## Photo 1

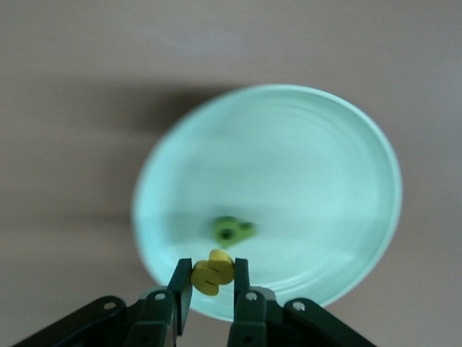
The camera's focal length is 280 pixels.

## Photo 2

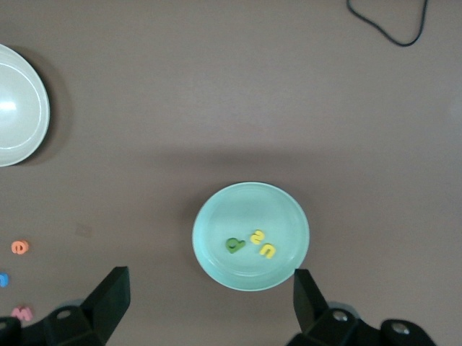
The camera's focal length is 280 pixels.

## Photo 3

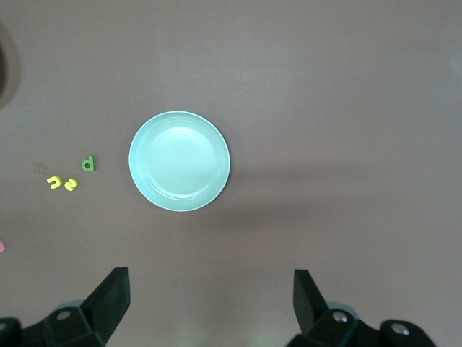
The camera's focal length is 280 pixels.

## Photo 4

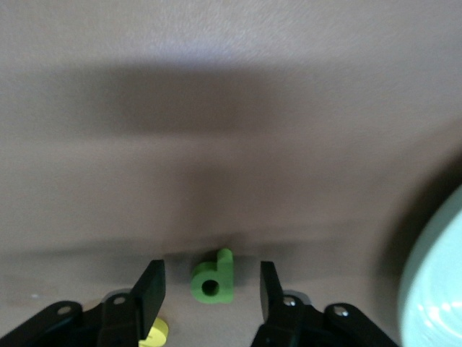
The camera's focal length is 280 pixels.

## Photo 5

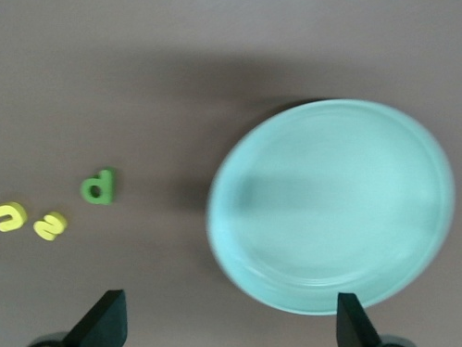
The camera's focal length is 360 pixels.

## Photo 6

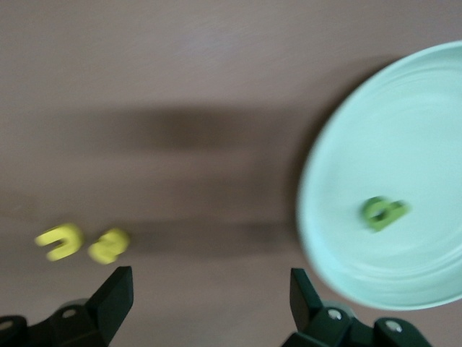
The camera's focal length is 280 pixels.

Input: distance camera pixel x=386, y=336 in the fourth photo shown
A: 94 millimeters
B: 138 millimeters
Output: A
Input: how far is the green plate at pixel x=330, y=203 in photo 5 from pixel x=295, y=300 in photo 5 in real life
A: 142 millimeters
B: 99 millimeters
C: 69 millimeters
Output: B
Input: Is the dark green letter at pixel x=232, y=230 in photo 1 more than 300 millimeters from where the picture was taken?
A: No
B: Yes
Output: A
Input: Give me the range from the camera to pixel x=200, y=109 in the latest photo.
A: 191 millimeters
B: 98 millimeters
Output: A
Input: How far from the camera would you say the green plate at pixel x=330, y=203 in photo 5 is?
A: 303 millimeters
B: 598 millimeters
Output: A
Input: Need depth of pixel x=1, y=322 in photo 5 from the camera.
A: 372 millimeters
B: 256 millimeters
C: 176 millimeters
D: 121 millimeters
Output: A
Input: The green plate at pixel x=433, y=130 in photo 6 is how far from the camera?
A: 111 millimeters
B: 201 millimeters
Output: B
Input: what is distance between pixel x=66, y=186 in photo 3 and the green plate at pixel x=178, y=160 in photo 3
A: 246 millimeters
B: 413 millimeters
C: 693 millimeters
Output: A
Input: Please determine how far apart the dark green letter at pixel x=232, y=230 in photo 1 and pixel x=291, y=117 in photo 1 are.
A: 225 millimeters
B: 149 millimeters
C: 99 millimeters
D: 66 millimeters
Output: C
